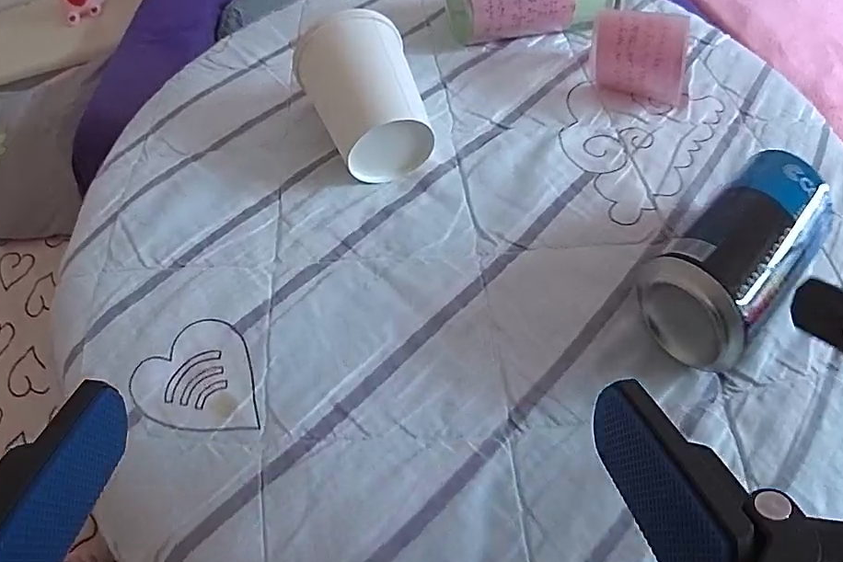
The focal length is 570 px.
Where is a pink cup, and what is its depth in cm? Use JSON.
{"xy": [638, 51], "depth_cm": 33.2}
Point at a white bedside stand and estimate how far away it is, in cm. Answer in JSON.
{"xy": [0, 48], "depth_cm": 113.3}
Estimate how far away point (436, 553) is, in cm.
19.9
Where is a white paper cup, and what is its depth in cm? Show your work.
Position in the image: (363, 100)
Edges: (321, 120), (410, 70)
Size in pixels = √((410 − 321)² + (120 − 70)²) = 102 px
Actual size ≈ 6.0 cm
Depth = focal length × actual size / size in pixels = 570 × 6.0 / 102 = 33.5 cm
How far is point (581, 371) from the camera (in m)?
0.24
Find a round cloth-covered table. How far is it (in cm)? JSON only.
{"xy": [416, 399], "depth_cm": 24.5}
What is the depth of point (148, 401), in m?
0.26
